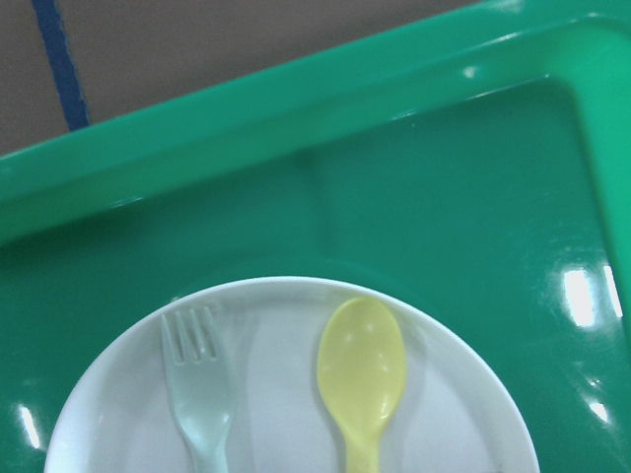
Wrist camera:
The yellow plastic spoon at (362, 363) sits 17 centimeters from the camera.
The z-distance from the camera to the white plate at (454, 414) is 17 centimeters.
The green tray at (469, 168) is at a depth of 17 centimeters.
